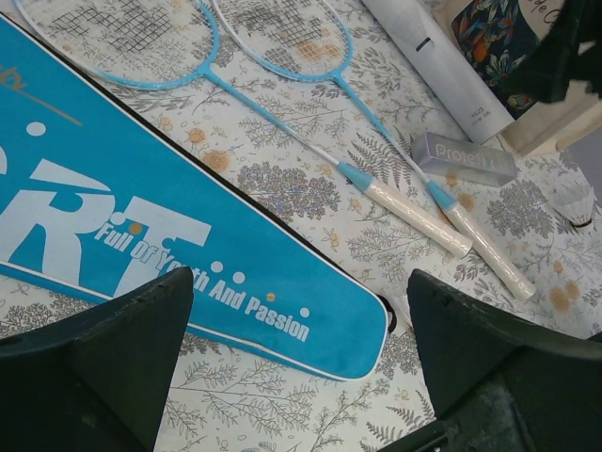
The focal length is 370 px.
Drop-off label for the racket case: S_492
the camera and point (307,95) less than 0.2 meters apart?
no

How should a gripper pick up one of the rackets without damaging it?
Grasp it by the wrapped handle and avoid pressing on the strings.

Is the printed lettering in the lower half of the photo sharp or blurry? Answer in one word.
Sharp

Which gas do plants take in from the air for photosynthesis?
Carbon dioxide

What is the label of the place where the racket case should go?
S_492

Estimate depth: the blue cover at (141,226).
0.356 meters

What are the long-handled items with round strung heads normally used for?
Playing badminton

